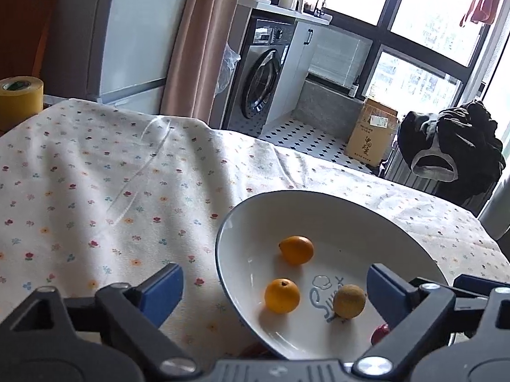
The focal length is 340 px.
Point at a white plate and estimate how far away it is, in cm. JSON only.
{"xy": [351, 238], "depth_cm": 32.0}
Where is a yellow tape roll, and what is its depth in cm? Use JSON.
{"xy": [15, 98], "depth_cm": 30.7}
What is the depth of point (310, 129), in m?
2.693
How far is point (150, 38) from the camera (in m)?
0.911
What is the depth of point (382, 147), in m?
2.326
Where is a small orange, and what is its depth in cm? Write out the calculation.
Pixel: (281, 293)
Edge pixels: (264, 295), (300, 295)
Apparent size = 300 - 264 = 36 px
Actual size: about 2.6 cm
Distance from the camera = focal length * actual size / apparent size = 340 * 2.6 / 36 = 24.6 cm
